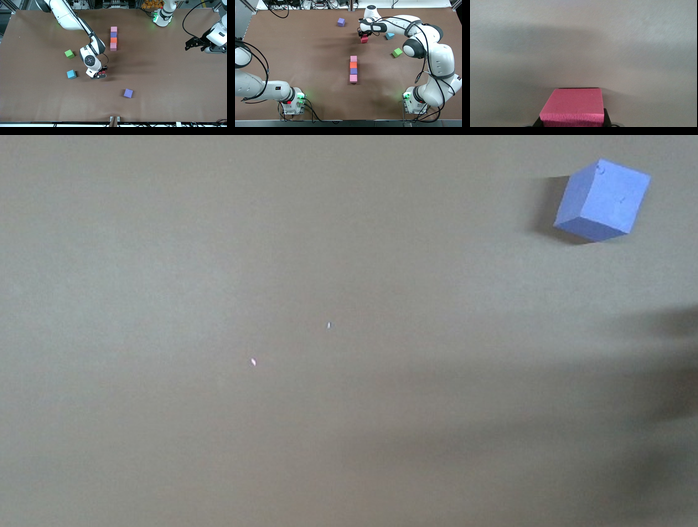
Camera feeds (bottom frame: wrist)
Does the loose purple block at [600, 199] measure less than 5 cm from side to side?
no
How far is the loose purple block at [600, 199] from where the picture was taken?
The depth is 20.1 in.
